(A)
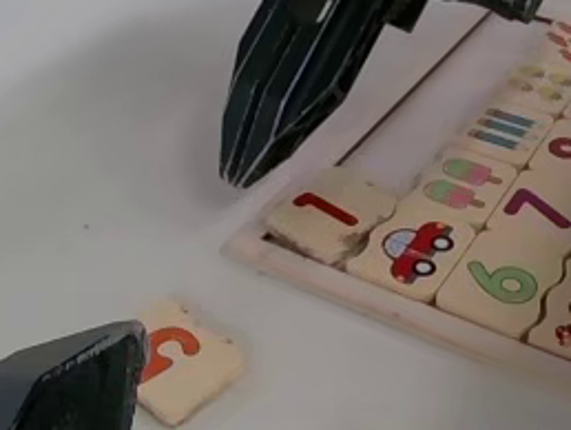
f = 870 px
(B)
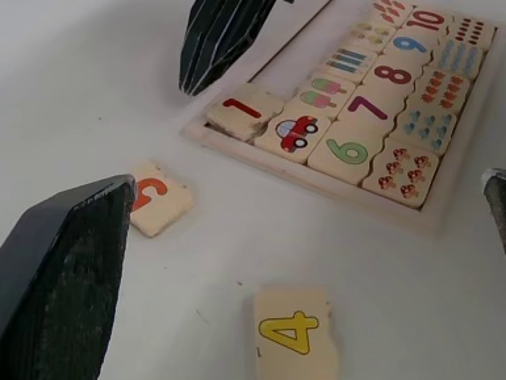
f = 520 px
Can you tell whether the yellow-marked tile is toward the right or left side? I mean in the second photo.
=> right
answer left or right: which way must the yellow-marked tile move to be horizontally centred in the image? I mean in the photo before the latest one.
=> left
